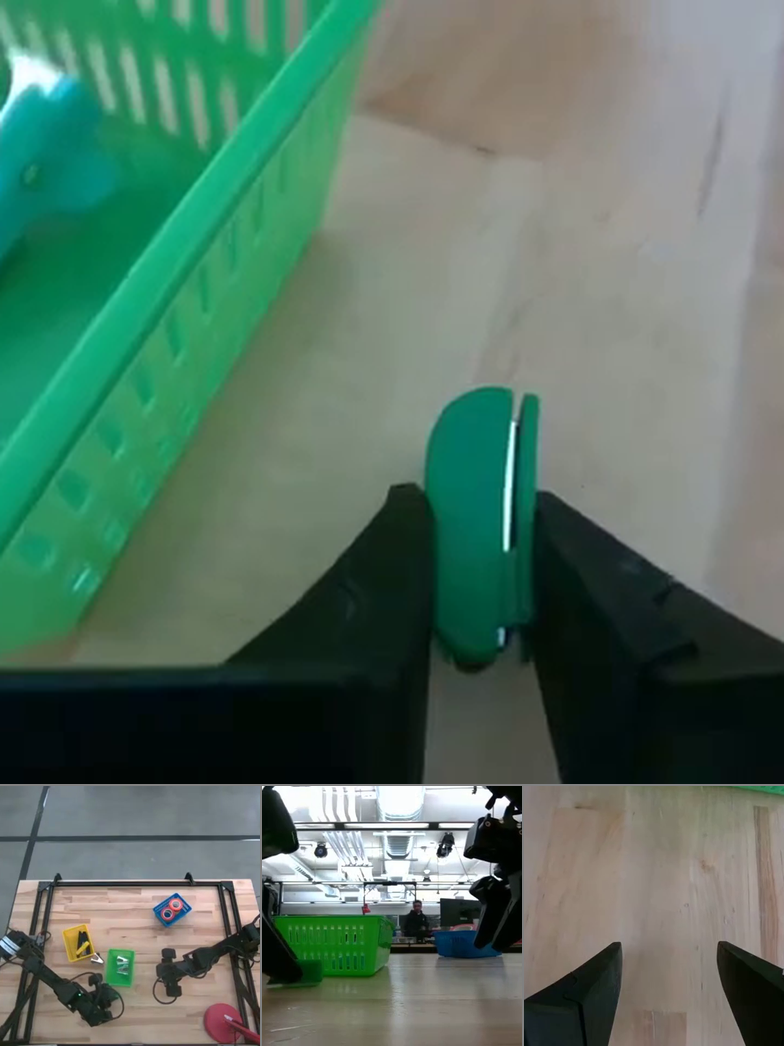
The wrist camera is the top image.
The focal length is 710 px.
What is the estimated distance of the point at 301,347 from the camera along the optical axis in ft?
0.537

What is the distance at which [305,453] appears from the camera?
6.01 inches

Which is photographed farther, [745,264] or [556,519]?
[745,264]

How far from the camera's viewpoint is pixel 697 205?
0.190 metres

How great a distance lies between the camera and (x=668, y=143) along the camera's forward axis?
0.653ft

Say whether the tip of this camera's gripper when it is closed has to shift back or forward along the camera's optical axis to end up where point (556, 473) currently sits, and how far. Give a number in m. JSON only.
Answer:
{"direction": "forward", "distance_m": 0.047}

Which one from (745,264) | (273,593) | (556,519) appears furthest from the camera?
(745,264)

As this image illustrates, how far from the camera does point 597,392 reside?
0.165 m

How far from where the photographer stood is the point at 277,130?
100 millimetres

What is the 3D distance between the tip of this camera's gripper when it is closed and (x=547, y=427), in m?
0.057

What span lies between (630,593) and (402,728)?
2.7cm

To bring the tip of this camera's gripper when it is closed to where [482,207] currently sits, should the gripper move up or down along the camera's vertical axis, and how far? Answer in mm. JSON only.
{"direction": "up", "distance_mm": 68}

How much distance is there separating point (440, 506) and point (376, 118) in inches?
5.21

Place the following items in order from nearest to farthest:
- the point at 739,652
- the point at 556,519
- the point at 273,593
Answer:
the point at 739,652 < the point at 556,519 < the point at 273,593

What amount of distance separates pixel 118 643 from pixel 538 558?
0.293 ft

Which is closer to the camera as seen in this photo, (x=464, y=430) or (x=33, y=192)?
(x=464, y=430)

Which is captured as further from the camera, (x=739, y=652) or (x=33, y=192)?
(x=33, y=192)

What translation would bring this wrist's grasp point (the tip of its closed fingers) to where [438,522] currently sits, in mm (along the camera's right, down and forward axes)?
(-7, -2, -10)

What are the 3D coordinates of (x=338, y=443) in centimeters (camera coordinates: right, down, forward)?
(-1.2, 1.1, 15.5)

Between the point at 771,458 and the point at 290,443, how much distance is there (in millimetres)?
111

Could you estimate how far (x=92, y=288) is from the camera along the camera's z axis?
0.159 m

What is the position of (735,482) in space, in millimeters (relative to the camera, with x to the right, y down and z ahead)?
(78, 21, 158)

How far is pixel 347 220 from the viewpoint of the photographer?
0.180 metres

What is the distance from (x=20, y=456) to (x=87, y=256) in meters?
0.093

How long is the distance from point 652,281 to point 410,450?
7.9 cm

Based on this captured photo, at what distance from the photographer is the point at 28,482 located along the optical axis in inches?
3.16

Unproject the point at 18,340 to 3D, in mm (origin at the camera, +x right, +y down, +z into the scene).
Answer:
(-80, -11, 153)
